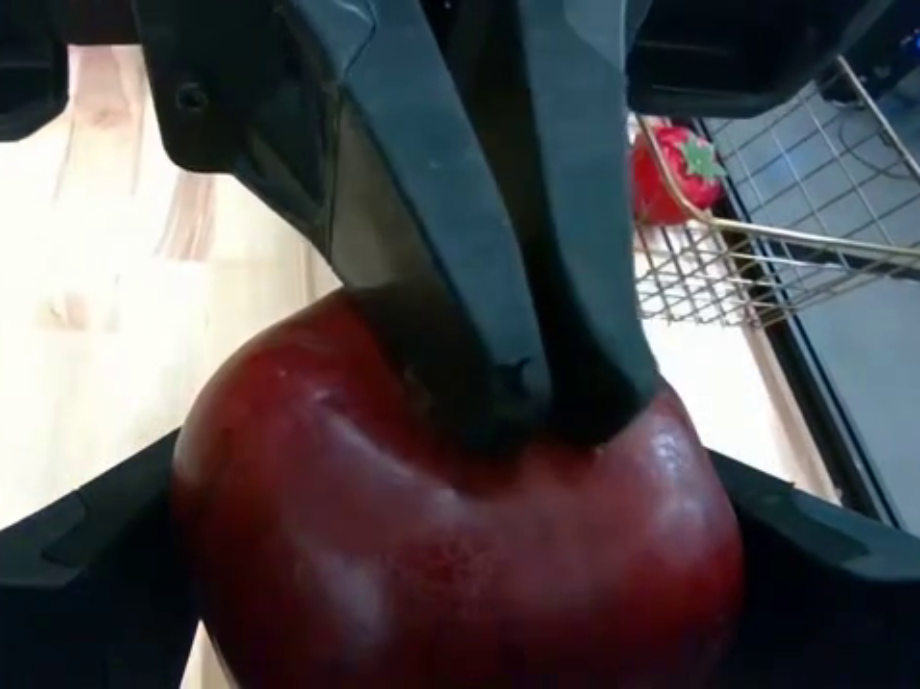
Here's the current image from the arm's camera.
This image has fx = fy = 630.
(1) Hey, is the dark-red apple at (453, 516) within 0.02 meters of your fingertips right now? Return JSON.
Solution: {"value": false}
